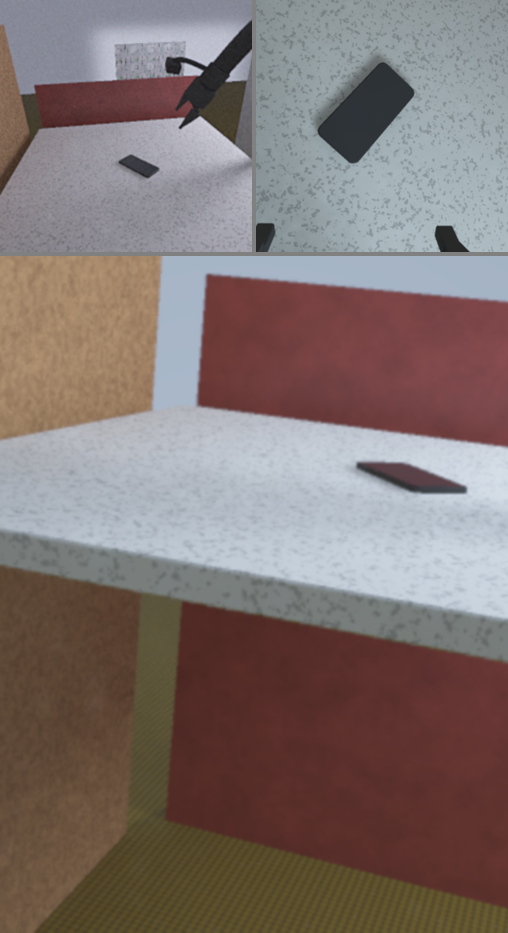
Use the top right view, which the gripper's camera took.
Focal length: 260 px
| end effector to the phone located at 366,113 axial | 24.1 centimeters. |
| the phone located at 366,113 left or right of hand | Right. |
